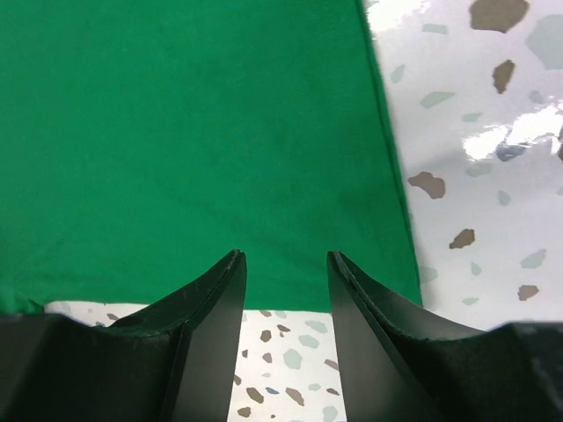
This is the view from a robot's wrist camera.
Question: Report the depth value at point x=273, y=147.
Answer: 20.3 centimeters

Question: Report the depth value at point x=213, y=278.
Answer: 10.8 centimeters

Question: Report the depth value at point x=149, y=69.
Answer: 21.1 centimeters

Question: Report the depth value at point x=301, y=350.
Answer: 26.1 centimeters

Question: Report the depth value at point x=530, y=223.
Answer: 17.1 centimeters

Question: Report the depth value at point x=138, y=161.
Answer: 24.2 centimeters

